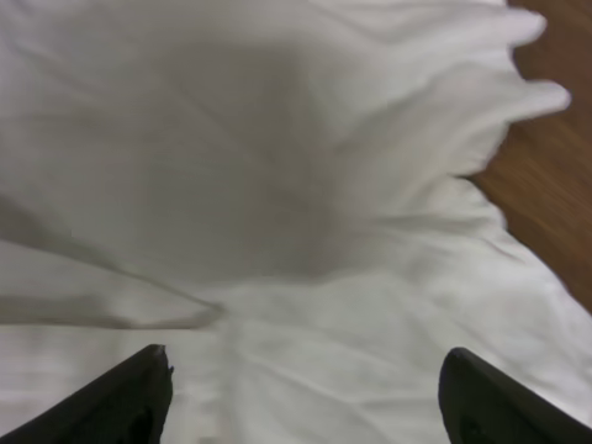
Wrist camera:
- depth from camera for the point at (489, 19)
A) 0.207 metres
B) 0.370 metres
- A
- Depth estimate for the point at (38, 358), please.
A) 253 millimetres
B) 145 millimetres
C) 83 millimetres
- B
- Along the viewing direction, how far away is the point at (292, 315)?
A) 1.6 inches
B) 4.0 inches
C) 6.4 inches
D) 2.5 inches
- C
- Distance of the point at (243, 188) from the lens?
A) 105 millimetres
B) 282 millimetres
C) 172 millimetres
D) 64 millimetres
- C
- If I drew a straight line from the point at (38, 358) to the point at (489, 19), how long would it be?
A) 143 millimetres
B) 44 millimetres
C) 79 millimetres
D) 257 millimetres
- D
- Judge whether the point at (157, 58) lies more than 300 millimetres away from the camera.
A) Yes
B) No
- B
